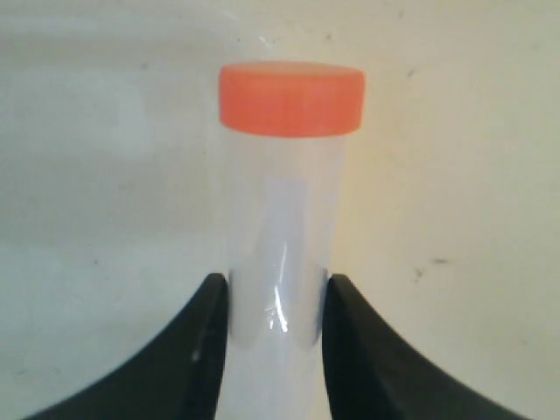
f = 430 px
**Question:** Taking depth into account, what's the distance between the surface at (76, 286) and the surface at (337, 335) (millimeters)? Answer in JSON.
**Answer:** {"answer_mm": 103}

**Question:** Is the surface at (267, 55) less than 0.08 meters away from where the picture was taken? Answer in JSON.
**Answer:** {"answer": false}

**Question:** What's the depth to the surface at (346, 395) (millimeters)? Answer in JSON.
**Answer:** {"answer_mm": 87}

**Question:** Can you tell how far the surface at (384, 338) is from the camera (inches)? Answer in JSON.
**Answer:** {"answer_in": 3.4}

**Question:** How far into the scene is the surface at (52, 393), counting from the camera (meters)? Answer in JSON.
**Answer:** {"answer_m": 0.159}

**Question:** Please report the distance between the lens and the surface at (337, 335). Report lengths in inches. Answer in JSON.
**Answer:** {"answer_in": 3.8}

